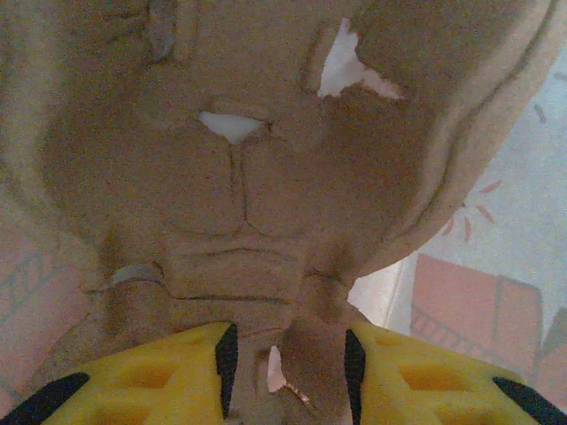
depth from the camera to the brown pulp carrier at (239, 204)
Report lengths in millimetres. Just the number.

98

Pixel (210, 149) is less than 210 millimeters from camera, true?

Yes

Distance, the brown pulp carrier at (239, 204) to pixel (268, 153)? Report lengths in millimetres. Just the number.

20

